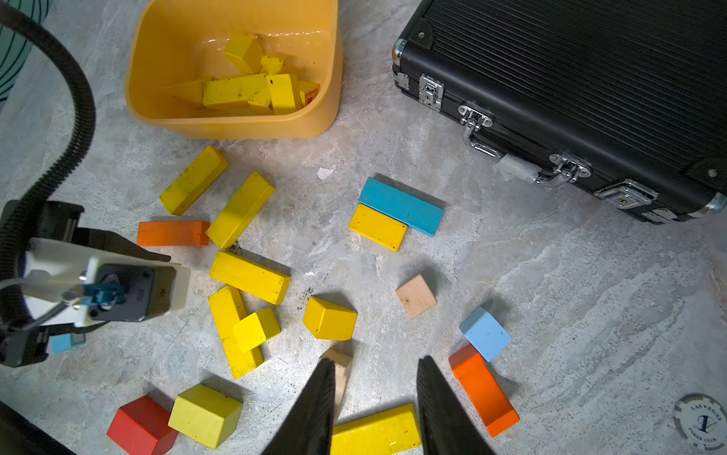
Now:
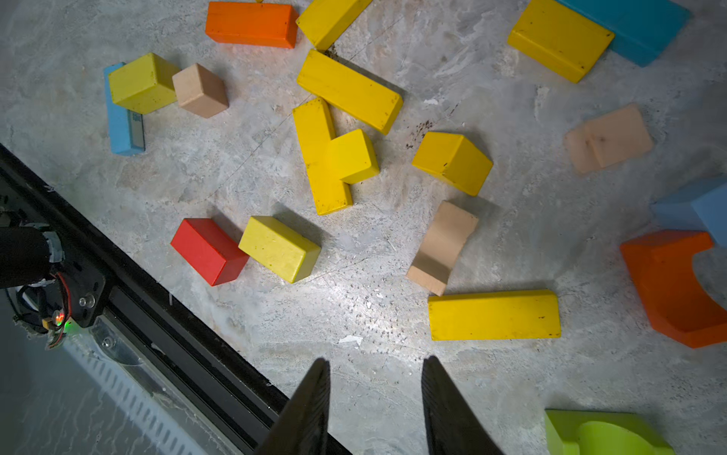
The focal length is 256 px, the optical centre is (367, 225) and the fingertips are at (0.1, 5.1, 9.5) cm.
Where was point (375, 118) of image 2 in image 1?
[269, 296]
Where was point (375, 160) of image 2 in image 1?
[275, 325]
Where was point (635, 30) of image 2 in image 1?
[417, 222]
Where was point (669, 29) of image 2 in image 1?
[434, 220]
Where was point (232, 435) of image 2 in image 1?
out of view
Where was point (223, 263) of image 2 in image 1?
[155, 443]
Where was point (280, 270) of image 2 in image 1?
[204, 440]
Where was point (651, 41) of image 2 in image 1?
[426, 228]
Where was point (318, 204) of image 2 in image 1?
[234, 371]
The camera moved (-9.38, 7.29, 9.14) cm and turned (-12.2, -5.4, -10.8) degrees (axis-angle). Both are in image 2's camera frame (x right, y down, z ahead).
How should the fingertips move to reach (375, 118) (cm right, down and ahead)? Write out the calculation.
Match in image 1: (269, 296)
Lens distortion: small, but non-square pixels can throw off triangulation
Depth: about 20.7 cm
Right of the camera: about 0.6 cm
Down from the camera: about -8.0 cm
Offset = (right, down, depth) - fingertips = (0.6, -8.0, 20.7) - (0.1, 5.1, 9.5) = (0.5, -13.1, 11.2) cm
Between the fingers? no
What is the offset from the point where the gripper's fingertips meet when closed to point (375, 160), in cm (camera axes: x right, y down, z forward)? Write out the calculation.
Match in image 1: (275, 325)
Lens distortion: small, but non-square pixels can throw off triangulation
Depth: about 21.4 cm
Right of the camera: about 0.7 cm
Down from the camera: about -5.1 cm
Offset = (right, down, depth) - fingertips = (0.7, -5.1, 21.4) - (0.1, 5.1, 9.5) = (0.6, -10.2, 11.9) cm
Between the fingers? no
